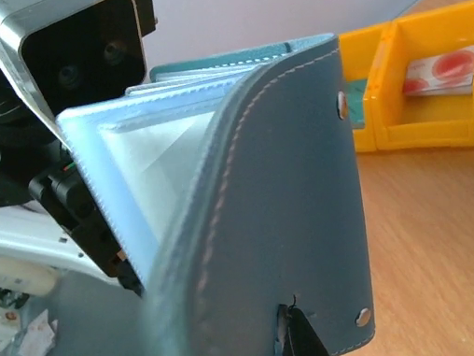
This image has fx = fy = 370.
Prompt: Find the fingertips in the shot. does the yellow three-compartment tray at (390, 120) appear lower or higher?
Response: In the shot, the yellow three-compartment tray at (390, 120) appears higher than the fingertips.

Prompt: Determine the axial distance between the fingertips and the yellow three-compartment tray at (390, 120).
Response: The yellow three-compartment tray at (390, 120): 39.1cm.

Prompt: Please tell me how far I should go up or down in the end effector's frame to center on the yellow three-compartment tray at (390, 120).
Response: Move 4.3cm down.

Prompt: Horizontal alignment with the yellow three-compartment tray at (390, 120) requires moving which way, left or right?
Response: Hmm, right.

